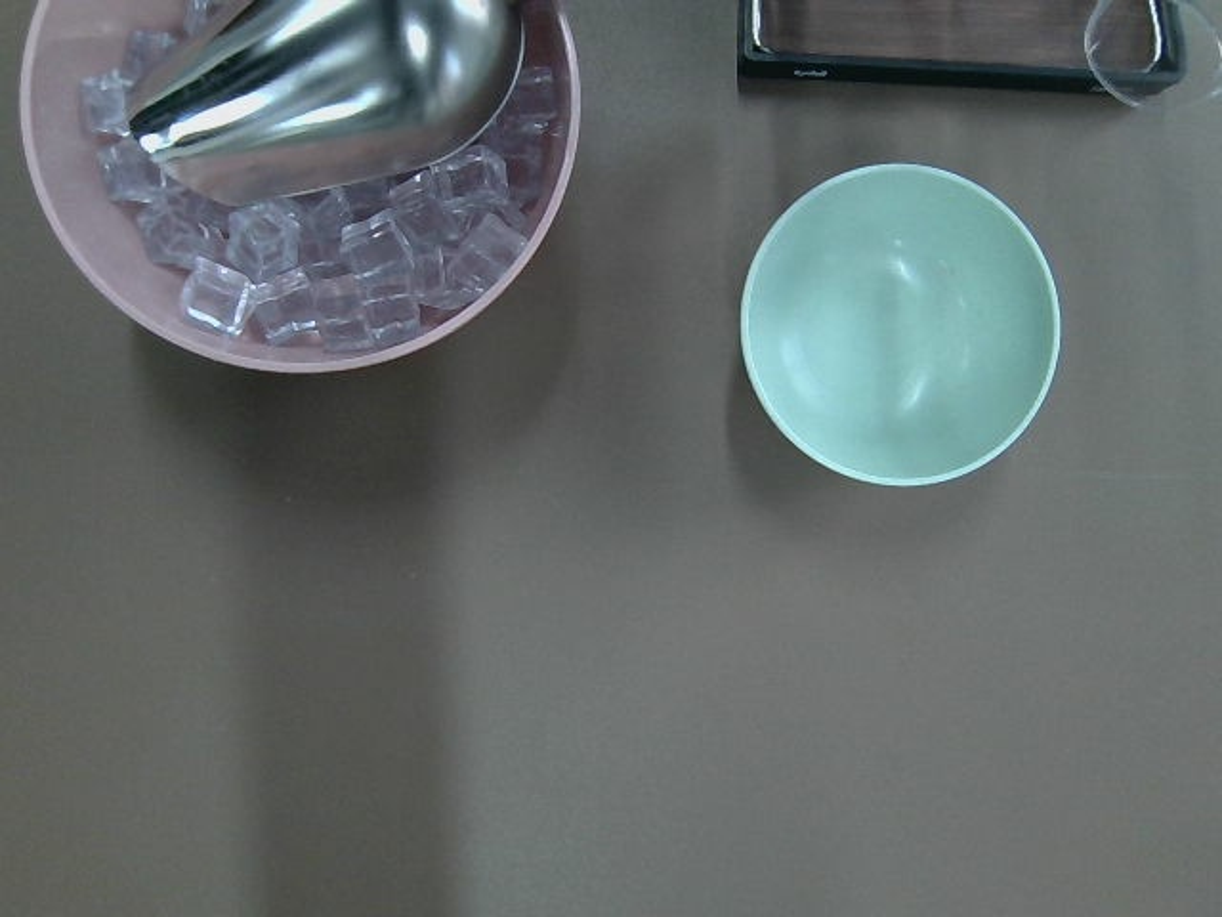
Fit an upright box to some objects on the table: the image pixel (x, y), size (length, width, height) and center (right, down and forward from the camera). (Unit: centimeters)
light green bowl: [900, 323], [13.3, 12.9, 5.0], [12.4, -5.6, 39.9] cm

